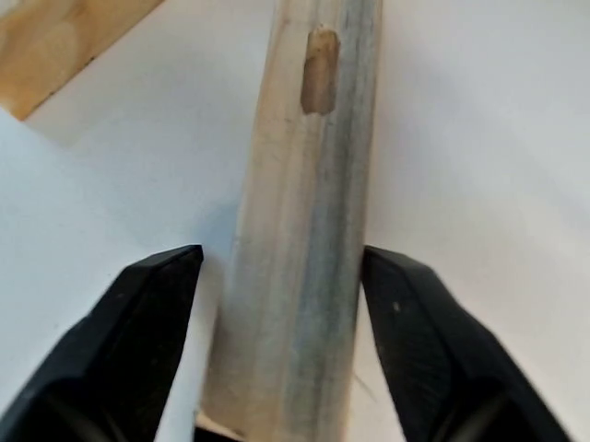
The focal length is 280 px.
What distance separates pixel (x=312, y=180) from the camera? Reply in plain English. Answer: 9.2 centimeters.
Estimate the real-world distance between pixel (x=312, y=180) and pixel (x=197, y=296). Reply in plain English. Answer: About 6.0 centimeters, straight-line.
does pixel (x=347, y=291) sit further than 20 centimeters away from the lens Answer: no
